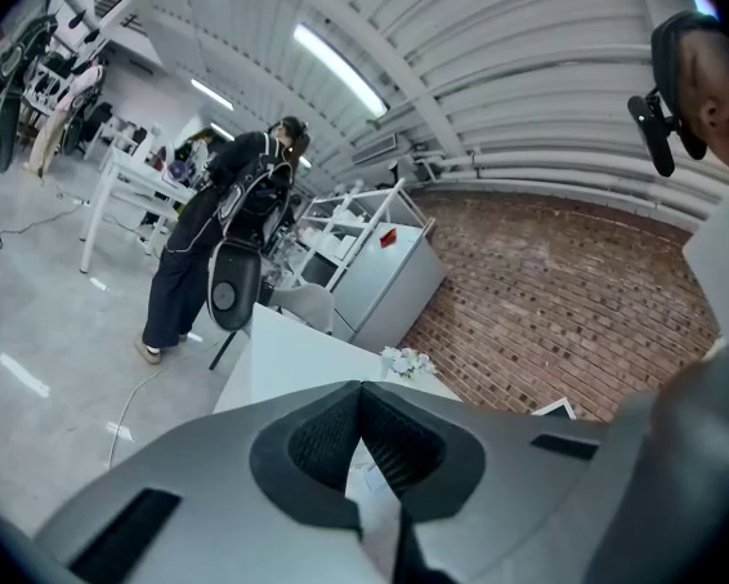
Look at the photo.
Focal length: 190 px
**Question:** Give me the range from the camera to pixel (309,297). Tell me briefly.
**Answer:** I'd estimate 4.6 feet.

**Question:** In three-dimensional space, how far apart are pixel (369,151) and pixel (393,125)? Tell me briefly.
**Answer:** They're about 1.8 feet apart.

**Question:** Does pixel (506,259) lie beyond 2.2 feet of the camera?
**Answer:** yes

